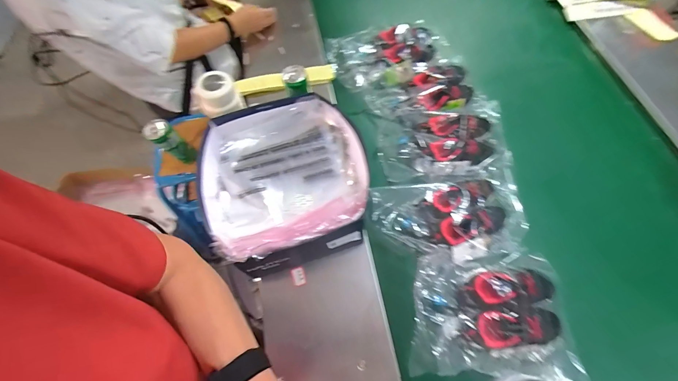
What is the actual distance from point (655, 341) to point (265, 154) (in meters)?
1.014

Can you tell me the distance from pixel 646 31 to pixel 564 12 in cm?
20.1

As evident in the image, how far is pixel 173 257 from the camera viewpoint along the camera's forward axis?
0.313m

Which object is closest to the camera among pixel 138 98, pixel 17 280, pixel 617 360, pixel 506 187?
pixel 17 280

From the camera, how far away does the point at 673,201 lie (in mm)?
657

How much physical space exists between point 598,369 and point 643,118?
665 mm

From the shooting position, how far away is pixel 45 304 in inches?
7.11

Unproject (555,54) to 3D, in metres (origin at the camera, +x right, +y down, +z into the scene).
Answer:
(0.613, -0.384, 0.825)

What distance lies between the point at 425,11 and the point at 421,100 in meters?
0.429

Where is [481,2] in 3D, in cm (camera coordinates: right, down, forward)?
(44.9, -59.4, 91.8)

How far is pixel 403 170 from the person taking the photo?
2.212 ft

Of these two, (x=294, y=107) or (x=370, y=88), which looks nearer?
(x=294, y=107)

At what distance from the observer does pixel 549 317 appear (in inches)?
20.94

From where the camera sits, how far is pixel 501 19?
0.902 m

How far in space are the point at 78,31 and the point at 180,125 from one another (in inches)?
11.15

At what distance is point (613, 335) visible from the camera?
75.7cm

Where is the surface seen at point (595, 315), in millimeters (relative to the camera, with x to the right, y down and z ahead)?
(686, 335, 781)

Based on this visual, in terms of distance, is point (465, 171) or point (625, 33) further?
point (625, 33)

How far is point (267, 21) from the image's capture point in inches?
33.59

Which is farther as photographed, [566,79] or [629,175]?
[566,79]

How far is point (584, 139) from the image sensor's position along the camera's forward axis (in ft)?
2.563

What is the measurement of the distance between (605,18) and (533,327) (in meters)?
0.851

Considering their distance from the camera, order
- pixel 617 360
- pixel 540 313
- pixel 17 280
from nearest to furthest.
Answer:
1. pixel 17 280
2. pixel 540 313
3. pixel 617 360
